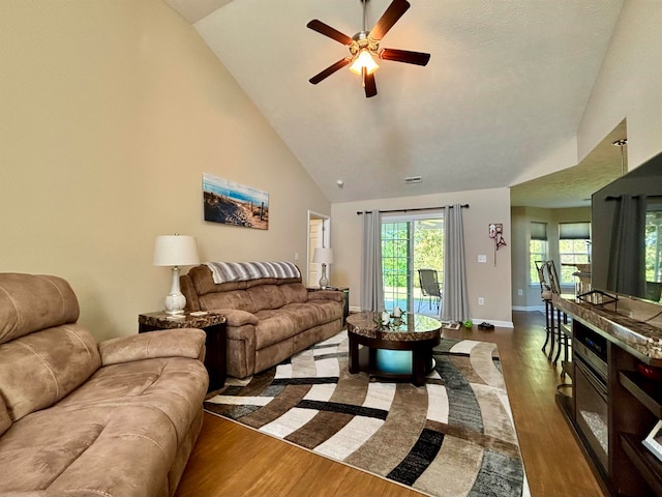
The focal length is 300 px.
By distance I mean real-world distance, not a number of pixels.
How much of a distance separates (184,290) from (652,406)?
3345 millimetres

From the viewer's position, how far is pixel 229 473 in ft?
5.13

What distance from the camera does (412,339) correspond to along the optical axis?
2.57 metres

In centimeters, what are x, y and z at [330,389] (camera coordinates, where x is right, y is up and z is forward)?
(0, -118, 254)

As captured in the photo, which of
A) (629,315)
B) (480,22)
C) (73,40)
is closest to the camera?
(629,315)

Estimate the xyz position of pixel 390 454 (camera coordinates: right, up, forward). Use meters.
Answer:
(0.34, -1.16, 1.71)

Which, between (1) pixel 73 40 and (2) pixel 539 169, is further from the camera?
(2) pixel 539 169

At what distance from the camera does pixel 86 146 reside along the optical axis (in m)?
2.42

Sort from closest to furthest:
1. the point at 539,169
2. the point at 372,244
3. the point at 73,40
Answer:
the point at 73,40 < the point at 539,169 < the point at 372,244

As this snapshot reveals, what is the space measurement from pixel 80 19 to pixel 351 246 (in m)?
4.94

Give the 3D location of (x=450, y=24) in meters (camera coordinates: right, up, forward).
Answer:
(1.14, 2.14, 2.90)

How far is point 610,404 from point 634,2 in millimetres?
2874

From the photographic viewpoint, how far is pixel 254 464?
1634mm

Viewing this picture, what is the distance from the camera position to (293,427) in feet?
6.48

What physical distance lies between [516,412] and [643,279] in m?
1.25

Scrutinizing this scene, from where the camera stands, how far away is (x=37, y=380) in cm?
138

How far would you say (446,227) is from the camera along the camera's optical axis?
539cm

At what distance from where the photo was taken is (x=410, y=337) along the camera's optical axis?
2.56 m

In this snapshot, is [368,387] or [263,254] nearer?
[368,387]

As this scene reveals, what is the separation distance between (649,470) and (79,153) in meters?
3.79

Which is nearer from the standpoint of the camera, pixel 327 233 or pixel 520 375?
pixel 520 375

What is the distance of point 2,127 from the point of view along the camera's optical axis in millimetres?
1959

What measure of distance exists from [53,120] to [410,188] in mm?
4834
